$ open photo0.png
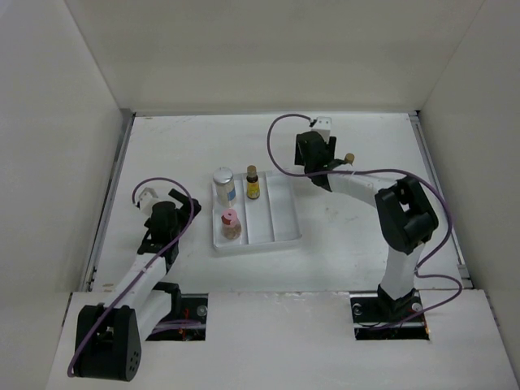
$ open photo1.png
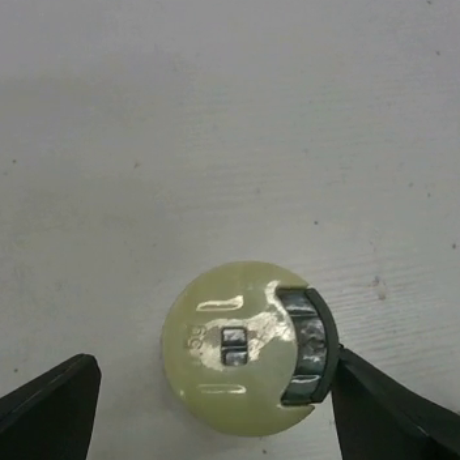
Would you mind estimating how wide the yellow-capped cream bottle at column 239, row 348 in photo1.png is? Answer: The real-world width of the yellow-capped cream bottle at column 239, row 348 in photo1.png is close to 47 mm.
